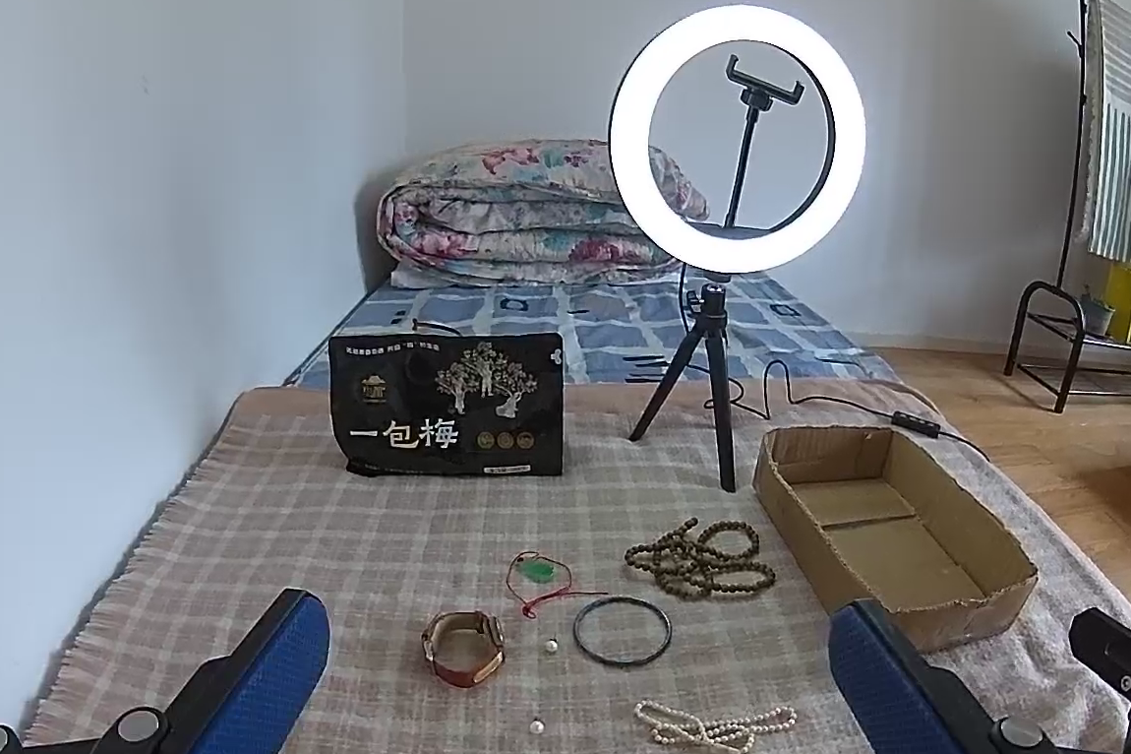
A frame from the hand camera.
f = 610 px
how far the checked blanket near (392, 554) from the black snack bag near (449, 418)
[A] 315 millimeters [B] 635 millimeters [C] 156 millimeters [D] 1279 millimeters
[C]

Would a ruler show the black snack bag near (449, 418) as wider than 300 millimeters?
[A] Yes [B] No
[B]

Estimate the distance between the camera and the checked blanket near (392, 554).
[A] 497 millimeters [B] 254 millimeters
[A]

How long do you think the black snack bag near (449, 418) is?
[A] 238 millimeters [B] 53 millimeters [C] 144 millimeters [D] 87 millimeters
[A]

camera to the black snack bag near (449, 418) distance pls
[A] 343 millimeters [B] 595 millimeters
[B]

